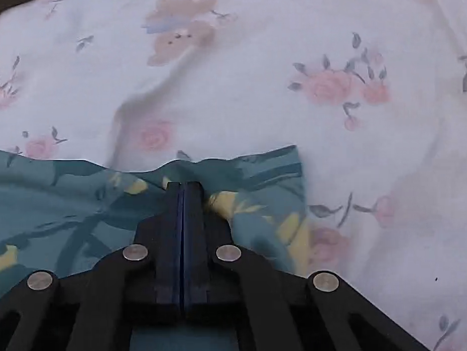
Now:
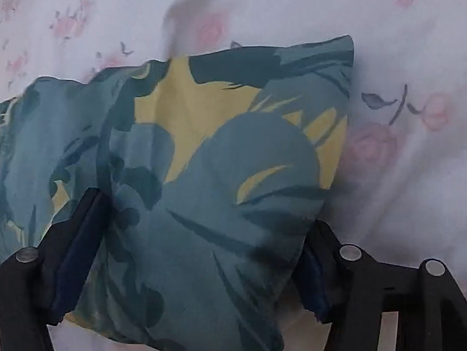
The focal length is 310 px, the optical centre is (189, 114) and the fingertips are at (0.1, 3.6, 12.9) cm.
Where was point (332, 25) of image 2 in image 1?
[280, 141]
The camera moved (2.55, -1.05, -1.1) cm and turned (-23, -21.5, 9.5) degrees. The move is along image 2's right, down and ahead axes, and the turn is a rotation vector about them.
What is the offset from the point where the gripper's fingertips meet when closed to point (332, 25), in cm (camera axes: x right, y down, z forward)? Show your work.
In image 1: (280, 141)
Lens distortion: too large to triangulate
Depth by eye ≈ 11.1 cm
Right of the camera ≈ 5.7 cm
Down from the camera ≈ -3.5 cm
Offset = (right, down, depth) - fingertips = (5.7, -3.5, 11.1) - (0.1, 3.6, 12.9) = (5.6, -7.1, -1.8) cm
Would the fingertips close on that exact spot? no
